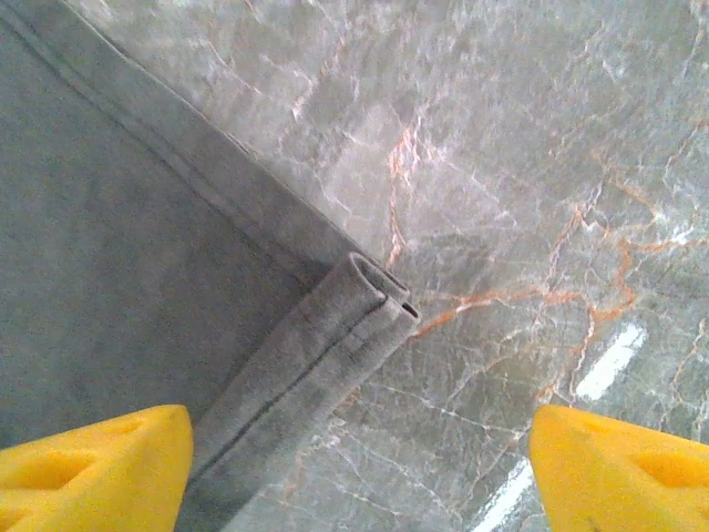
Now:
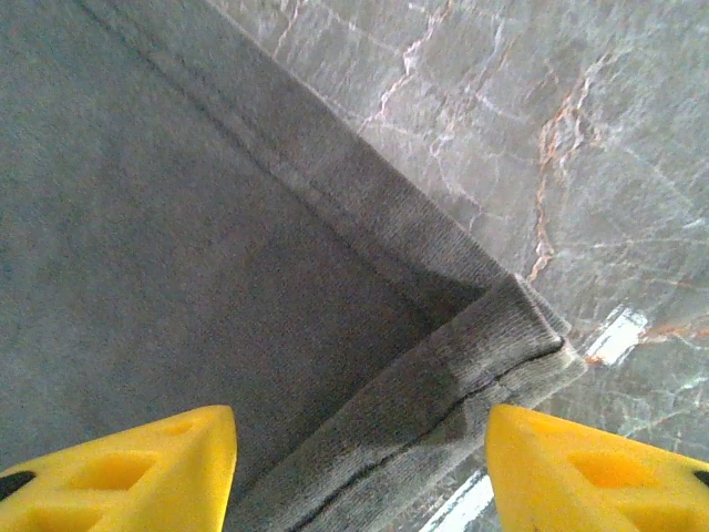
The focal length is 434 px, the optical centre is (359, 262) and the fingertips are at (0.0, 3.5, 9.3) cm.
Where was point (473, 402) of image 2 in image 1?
[337, 350]
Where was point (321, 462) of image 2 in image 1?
[234, 401]
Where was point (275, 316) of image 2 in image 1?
[205, 301]
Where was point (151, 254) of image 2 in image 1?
[120, 260]
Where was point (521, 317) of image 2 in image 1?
[351, 281]
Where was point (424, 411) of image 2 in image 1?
[302, 357]
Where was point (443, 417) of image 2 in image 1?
[316, 361]
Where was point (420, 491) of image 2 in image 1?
[311, 425]
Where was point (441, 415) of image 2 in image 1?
[314, 360]
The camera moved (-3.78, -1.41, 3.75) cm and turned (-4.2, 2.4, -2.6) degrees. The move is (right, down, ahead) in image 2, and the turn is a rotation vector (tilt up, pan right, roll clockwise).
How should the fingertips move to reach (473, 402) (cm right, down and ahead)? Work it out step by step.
Same point in image 1: (337, 350)
Lens distortion: small
Without the rotation = (337, 350) rotated by (4.2, -2.4, 2.6) degrees = (316, 316)
Shift in x = 316 - 473 = -157 px
Pixels from centre = 316 - 359 = -43 px
Depth = (focal length × move right - pixels from centre × move ahead) / shift = (434 × (-3.78) - (-43) × 3.75) / (-157) = (-1640.52 - (-161.25)) / (-157) = -1479.27 / (-157) = 9.4 cm
Right of the camera = (x - centre x) × depth / focal length = (473 - 359) × 9.4 / 434 = 2.5 cm
Down from the camera = (y - centre y) × depth / focal length = (402 - 262) × 9.4 / 434 = 3.0 cm
Offset = (right, down, depth) - fingertips = (2.5, 3.0, 9.4) - (0.0, 3.5, 9.3) = (2.5, -0.5, 0.1) cm
Between the fingers? maybe
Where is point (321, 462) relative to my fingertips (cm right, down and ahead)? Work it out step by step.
Same point in image 1: (234, 401)
Lens distortion: small
Without the rotation = (234, 401) rotated by (4.2, -2.4, 2.6) degrees = (211, 362)
Shift in x = 211 - 321 = -110 px
Pixels from centre = 211 - 359 = -148 px
Depth = (focal length × move right - pixels from centre × move ahead) / shift = (434 × (-3.78) - (-148) × 3.75) / (-110) = (-1640.52 - (-555)) / (-110) = -1085.52 / (-110) = 9.9 cm
Right of the camera = (x - centre x) × depth / focal length = (321 - 359) × 9.9 / 434 = -0.9 cm
Down from the camera = (y - centre y) × depth / focal length = (462 - 262) × 9.9 / 434 = 4.6 cm
Offset = (right, down, depth) - fingertips = (-0.9, 4.6, 9.9) - (0.0, 3.5, 9.3) = (-0.9, 1.1, 0.6) cm
Between the fingers? maybe
